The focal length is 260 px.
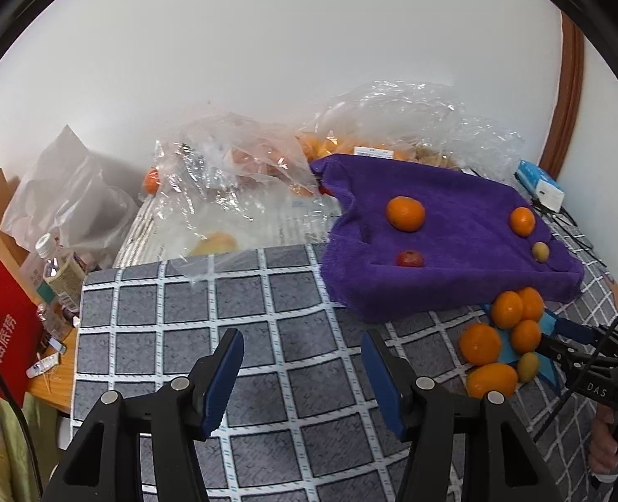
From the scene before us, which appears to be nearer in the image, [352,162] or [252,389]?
[252,389]

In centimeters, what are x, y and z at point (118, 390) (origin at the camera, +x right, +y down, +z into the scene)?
(-13.2, 9.4, 11.9)

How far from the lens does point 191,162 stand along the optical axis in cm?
23.7

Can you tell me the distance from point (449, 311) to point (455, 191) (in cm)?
22.5

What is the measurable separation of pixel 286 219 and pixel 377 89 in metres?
0.253

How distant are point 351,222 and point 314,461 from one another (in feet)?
0.565

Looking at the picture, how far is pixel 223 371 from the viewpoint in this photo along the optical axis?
0.080m

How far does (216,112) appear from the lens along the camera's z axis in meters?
0.362

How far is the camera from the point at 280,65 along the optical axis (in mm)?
329

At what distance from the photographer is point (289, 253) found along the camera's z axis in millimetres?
218

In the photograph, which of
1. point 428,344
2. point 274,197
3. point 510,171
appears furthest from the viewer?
point 510,171

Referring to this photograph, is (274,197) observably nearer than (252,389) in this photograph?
No

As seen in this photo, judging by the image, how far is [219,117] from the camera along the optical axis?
26.6 cm

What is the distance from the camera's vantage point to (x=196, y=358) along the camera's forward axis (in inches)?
5.81

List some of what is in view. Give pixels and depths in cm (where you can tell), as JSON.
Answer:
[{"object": "red bag", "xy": [1, 313]}, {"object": "purple towel", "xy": [451, 247], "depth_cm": 24.5}]

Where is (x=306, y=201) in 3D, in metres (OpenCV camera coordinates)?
(-0.002, -0.055, 0.276)

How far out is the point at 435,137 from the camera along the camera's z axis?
378 mm

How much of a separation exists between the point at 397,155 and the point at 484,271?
0.767 feet
